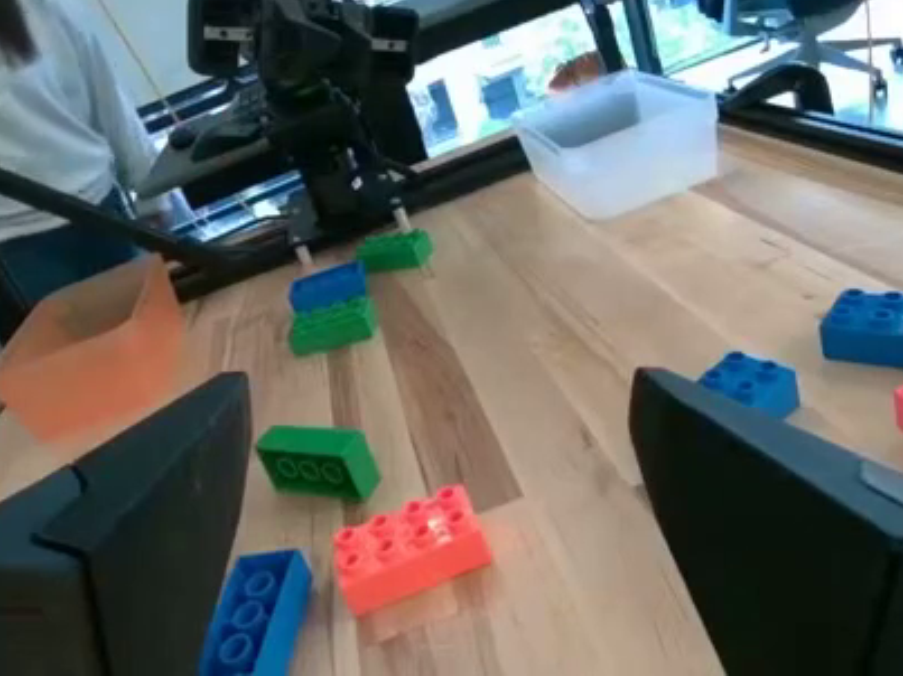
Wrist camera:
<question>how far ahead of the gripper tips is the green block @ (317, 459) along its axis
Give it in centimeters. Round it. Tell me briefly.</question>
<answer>I'd say 23 centimeters.</answer>
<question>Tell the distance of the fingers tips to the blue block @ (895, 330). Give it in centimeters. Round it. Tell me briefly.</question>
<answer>Looks like 31 centimeters.</answer>
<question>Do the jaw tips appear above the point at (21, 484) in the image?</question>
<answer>Yes.</answer>
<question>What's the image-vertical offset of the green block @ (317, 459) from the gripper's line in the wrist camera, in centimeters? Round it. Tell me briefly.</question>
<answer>Just 17 centimeters down.</answer>
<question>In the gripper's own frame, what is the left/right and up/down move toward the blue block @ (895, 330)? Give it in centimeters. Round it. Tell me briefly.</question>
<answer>It's 22 centimeters to the right and 8 centimeters down.</answer>
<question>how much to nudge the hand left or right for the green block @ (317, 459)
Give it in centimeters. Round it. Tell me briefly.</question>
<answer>For the green block @ (317, 459): 4 centimeters to the left.</answer>
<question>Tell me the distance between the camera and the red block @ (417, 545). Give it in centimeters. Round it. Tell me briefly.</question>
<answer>31 centimeters or so.</answer>
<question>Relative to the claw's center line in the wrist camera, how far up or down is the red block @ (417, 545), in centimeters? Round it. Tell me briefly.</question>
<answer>Move 16 centimeters down.</answer>
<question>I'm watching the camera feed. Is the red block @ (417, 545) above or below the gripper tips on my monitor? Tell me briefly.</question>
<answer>The red block @ (417, 545) appears below the gripper tips in the frame.</answer>
